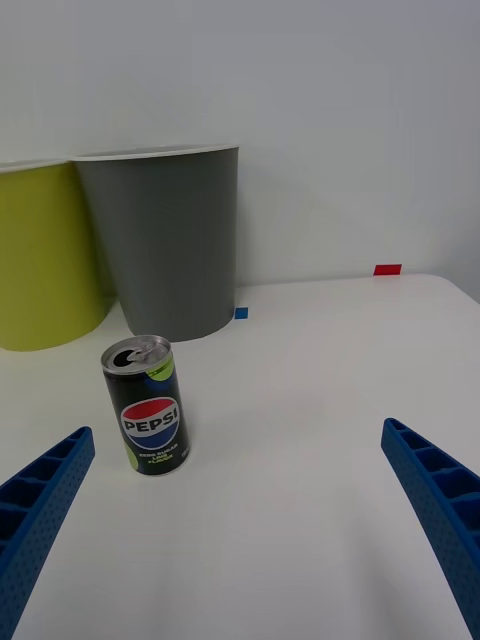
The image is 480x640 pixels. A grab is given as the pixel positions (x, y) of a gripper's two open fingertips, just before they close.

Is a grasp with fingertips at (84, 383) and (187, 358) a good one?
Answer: Yes

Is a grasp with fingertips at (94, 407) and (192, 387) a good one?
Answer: Yes

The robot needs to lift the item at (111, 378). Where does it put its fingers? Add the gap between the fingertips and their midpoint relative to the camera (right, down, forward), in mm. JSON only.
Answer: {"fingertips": [[94, 397], [189, 373]], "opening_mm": 74, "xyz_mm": [-72, 48, 305]}

